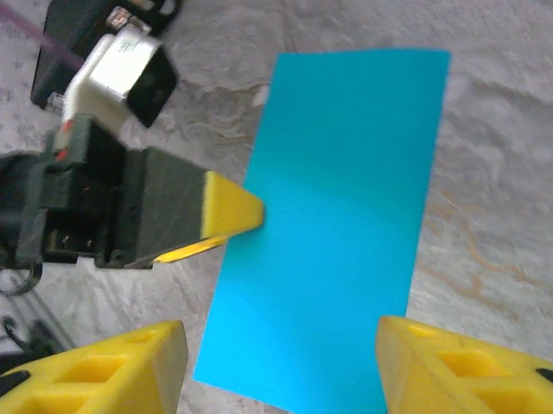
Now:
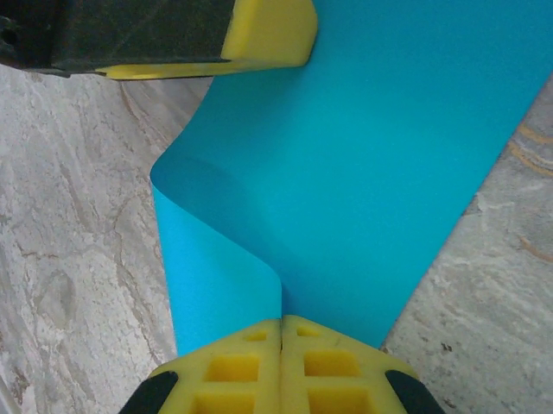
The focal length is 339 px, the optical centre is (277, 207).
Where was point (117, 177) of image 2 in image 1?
[210, 275]
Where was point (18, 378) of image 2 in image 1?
out of view
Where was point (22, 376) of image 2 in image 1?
out of view
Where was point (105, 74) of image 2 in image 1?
moved
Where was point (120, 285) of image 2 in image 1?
hidden
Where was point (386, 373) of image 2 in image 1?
on the gripper
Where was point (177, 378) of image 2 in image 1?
on the gripper
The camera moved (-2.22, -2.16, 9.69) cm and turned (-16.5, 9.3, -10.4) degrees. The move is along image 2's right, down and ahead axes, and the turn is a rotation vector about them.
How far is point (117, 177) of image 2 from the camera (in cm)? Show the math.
Same point in image 1: (210, 275)
Lens distortion: small
With the camera's turn undone = (210, 275) rotated by (16.5, -9.3, 10.4) degrees = (149, 159)
Shift in x = 149 - 117 = 32 px
Pixels from centre = 149 - 277 = -128 px
Depth = (focal length * move right - pixels from centre * move ahead) / shift = (339 * (-2.22) - (-128) * 9.69) / 32 = (-752.58 - (-1240.32)) / 32 = 487.74 / 32 = 15.2 cm
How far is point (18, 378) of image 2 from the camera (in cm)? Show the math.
Same point in image 1: out of view, so can't triangulate
Depth by eye ~ 18.9 cm
